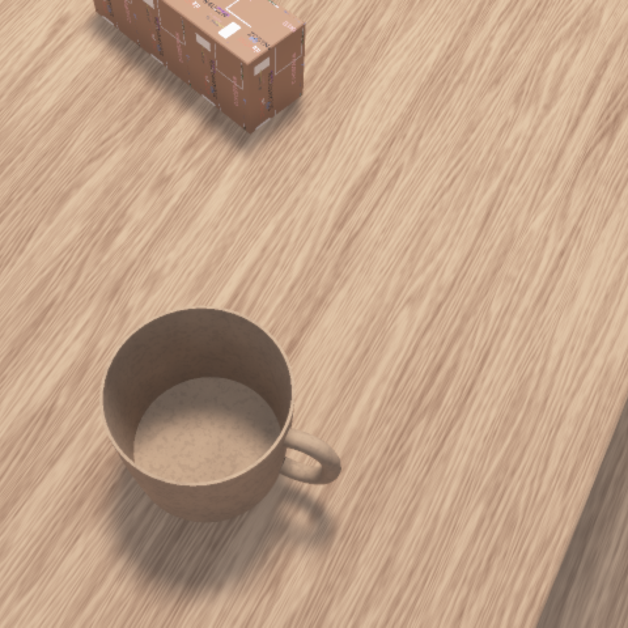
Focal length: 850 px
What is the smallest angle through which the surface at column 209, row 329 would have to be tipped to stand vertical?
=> 2 degrees
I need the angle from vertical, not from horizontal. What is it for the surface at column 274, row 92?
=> 0 degrees
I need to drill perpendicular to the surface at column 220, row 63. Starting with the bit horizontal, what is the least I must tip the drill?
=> 0 degrees
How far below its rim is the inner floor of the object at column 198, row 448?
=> 7.8 cm
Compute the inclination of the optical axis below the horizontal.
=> 61 degrees
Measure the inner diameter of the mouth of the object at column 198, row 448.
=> 9.5 cm
